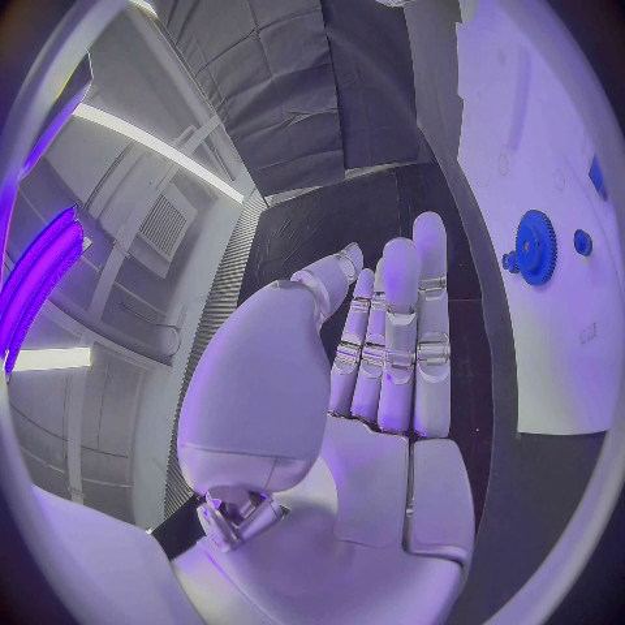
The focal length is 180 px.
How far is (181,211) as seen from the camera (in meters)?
1.506

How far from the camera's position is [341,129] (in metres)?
0.853

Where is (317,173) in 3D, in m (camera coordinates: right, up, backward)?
(0.011, 0.794, -1.100)

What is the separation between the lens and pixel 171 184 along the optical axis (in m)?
1.323

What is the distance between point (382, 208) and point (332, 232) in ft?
1.000

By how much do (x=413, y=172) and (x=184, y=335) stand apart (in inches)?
87.73

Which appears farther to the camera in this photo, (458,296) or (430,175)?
(430,175)

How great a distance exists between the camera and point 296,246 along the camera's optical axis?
105.9 centimetres

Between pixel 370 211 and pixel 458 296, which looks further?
pixel 370 211

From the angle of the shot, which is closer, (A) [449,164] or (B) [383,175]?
(A) [449,164]

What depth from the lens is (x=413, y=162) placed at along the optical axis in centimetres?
91.0

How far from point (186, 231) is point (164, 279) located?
1.662ft

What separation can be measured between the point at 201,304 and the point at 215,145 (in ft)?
6.525

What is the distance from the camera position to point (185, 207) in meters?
1.543

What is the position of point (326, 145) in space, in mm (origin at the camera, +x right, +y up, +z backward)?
(68, 856, -923)

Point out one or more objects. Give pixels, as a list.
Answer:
- board (546, 145)
- gear (534, 246)

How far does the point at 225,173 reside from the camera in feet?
6.905

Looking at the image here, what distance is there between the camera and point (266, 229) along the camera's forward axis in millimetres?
1257
